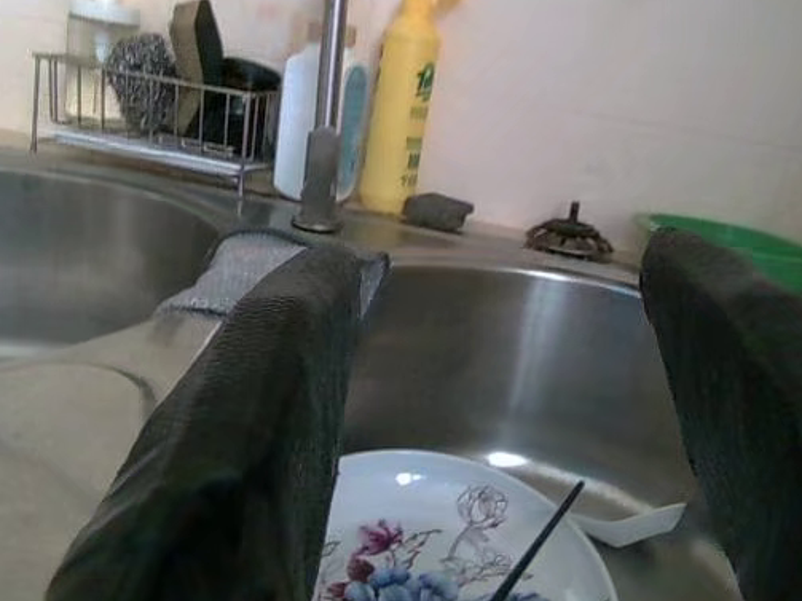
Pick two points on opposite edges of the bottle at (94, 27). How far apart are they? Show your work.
True span ≈ 6.2 cm
Opposite edges: (67, 29), (139, 25)
Apparent span = √((139 − 67)² + (29 − 25)²) = 72 px
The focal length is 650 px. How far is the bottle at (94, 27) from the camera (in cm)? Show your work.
Distance = focal length × true span ÷ apparent span = 650 × 6.2 ÷ 72 = 56.0 cm
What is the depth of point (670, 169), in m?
0.57
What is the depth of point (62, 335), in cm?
52.4
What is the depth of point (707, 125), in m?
0.56
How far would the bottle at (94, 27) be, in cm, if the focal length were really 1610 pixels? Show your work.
Distance = focal length × true span ÷ apparent span = 1610 × 6.2 ÷ 72 = 138.6 cm
